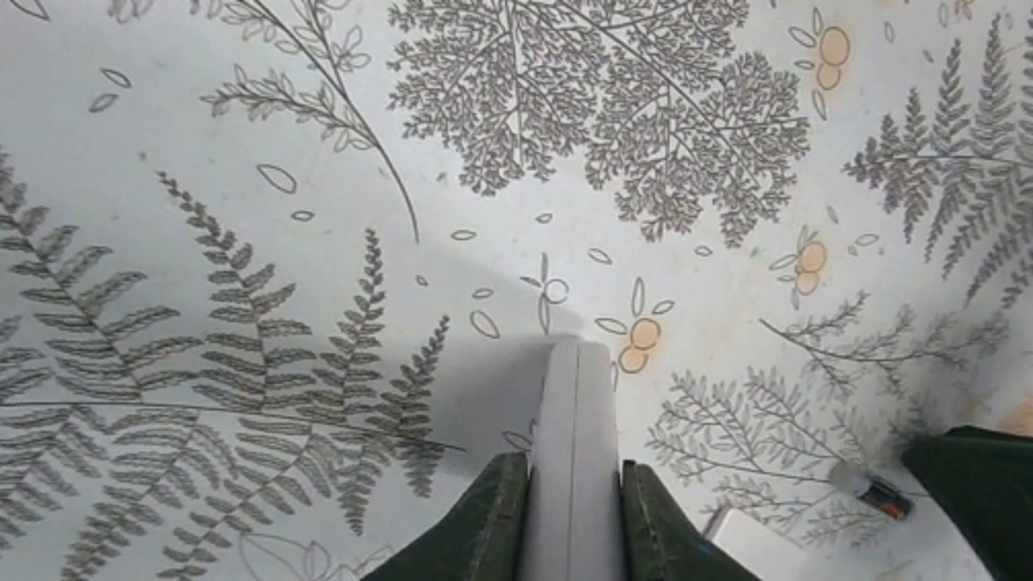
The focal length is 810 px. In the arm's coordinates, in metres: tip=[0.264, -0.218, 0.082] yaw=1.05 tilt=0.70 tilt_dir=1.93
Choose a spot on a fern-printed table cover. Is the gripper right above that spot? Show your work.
Fern-printed table cover: at (877, 165)
Spot straight below the gripper: (452, 373)
Gap right in the image ≈ 0.137 m
Gap up in the image ≈ 0.046 m
Image right, in the arm's axes = (cos(yaw), sin(yaw)) = (cos(1.05), sin(1.05)) = (0.498, 0.867)
Image up, in the arm's axes = (-sin(yaw), cos(yaw)) = (-0.867, 0.498)
Move = gap right · image right + gap up · image up = 0.137 · (0.498, 0.867) + 0.046 · (-0.867, 0.498) = (0.028, 0.142) m
Target = tip + move = (0.264, -0.218) + (0.028, 0.142) = (0.292, -0.076) m
Length of the move = √(0.028² + 0.142²) = 0.145 m
Lined up (within 0.02 m)? 0.145 ≥ 0.02, so no
